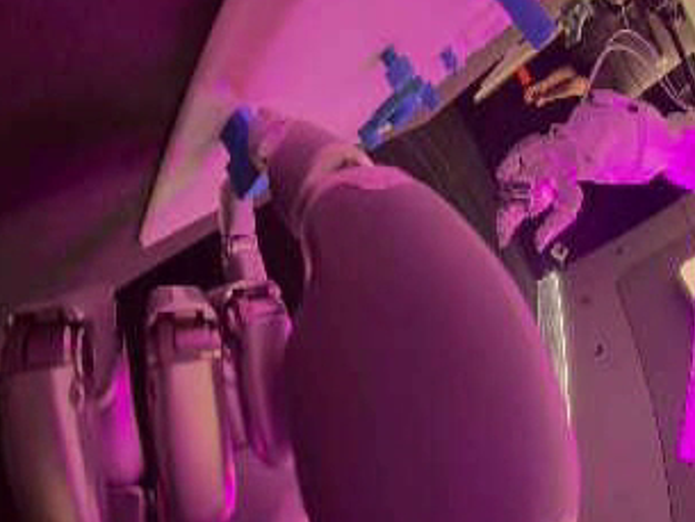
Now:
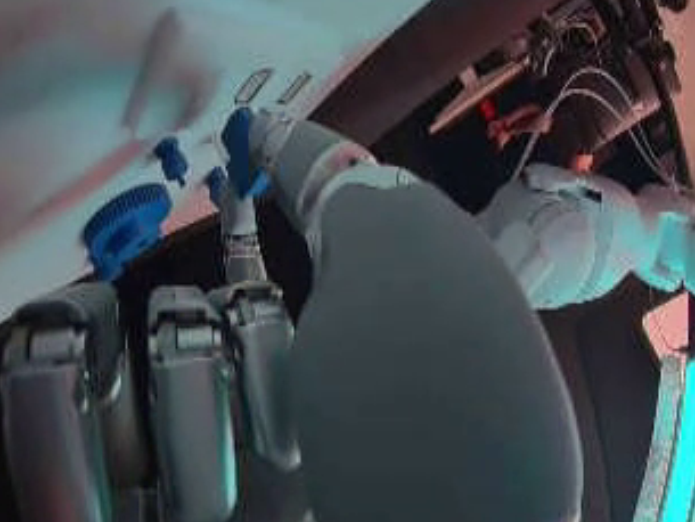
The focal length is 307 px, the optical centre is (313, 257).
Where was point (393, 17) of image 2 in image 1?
hidden
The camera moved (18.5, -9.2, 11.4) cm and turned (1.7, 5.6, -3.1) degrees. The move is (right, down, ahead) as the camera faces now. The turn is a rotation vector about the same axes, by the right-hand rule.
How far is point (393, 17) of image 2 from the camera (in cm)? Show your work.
Match in image 1: hidden, so can't triangulate
Estimated depth ≈ 16.4 cm
